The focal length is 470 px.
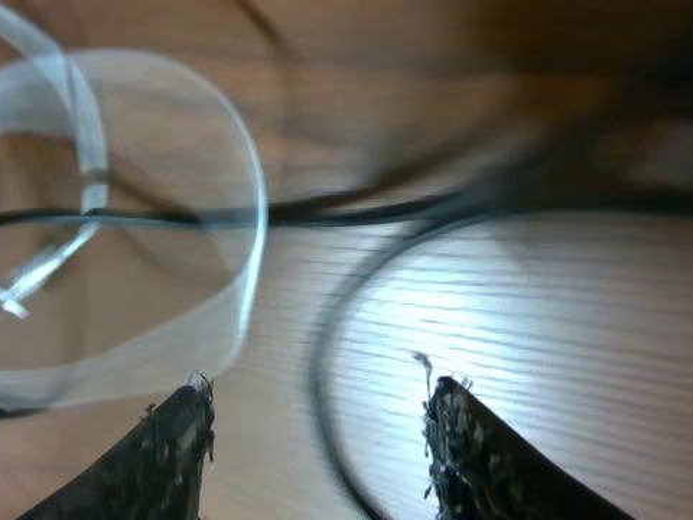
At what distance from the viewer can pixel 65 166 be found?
165 mm

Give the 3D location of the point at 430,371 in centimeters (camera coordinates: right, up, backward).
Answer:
(2.5, -3.4, -14.4)

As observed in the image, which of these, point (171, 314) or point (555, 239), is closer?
point (555, 239)

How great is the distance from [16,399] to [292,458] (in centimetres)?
18.2

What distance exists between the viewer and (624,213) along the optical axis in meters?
0.109

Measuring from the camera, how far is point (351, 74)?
0.383ft

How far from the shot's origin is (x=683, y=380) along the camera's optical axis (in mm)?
119

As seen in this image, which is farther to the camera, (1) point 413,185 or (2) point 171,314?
(2) point 171,314

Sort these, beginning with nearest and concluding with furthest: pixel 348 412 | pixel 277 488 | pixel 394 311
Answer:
pixel 394 311 < pixel 348 412 < pixel 277 488

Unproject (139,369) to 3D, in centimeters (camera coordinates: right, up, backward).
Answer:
(-9.0, -4.8, -19.7)

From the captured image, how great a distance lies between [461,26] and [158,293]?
0.135m

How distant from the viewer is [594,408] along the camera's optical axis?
0.424ft

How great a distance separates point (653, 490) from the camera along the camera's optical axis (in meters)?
0.133

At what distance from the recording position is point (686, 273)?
10.9cm

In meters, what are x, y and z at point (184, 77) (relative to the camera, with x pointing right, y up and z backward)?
(-0.048, 0.054, -0.133)

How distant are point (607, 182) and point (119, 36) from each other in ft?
0.455

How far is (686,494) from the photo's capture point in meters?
0.130

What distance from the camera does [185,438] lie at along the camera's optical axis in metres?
0.075

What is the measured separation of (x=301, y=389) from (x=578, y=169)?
11.1 centimetres

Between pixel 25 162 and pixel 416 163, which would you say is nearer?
pixel 416 163

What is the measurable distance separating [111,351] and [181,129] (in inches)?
4.47

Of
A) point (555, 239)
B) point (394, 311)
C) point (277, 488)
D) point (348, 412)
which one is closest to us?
point (555, 239)

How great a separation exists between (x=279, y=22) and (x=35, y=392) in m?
0.236
